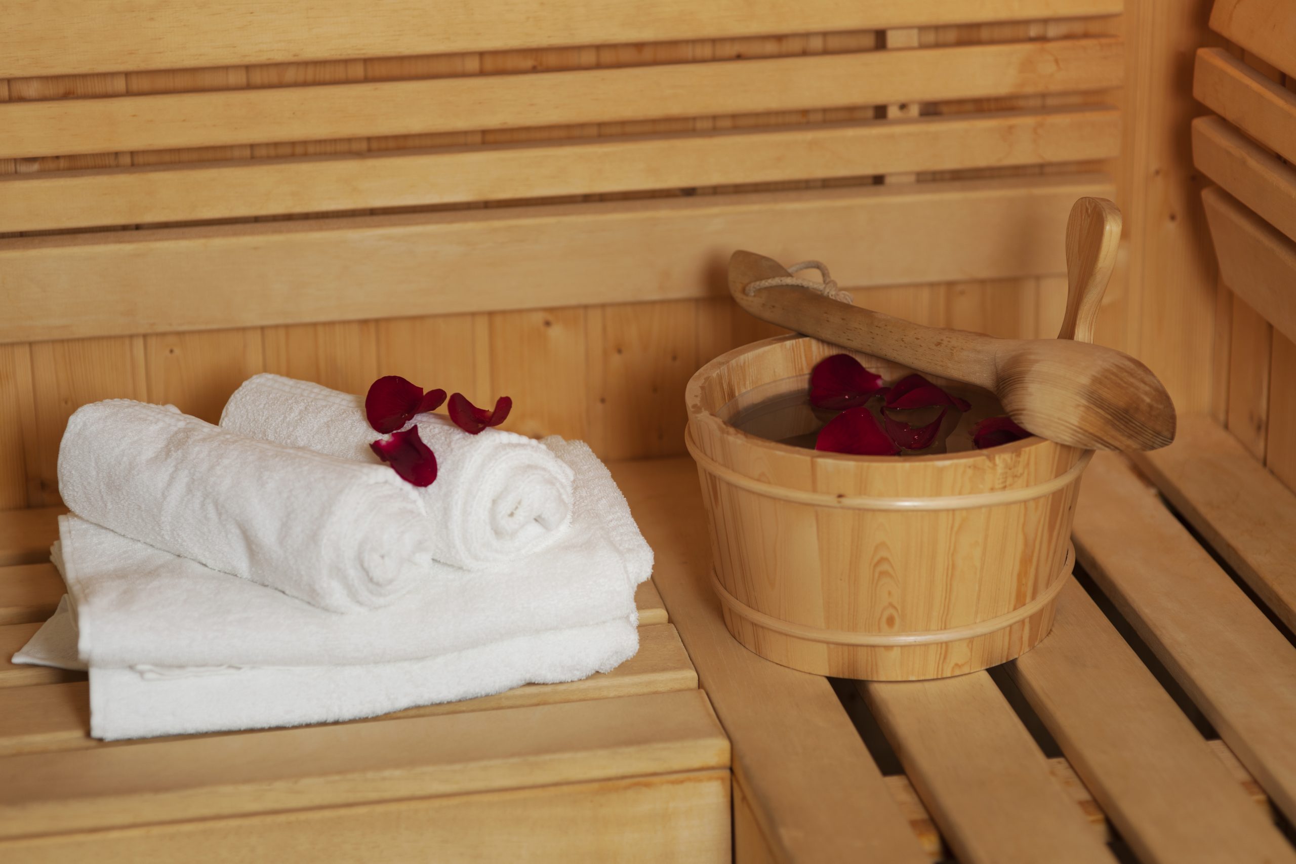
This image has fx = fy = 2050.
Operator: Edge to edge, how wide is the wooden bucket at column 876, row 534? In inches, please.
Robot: 10 in
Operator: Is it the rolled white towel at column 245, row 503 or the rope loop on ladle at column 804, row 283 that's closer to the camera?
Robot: The rolled white towel
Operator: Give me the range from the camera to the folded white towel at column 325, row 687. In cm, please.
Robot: 129 cm
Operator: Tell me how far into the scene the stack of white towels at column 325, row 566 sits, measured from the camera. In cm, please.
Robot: 126 cm
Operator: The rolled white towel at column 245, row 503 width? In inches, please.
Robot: 3 in
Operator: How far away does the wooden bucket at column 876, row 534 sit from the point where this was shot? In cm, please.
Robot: 127 cm
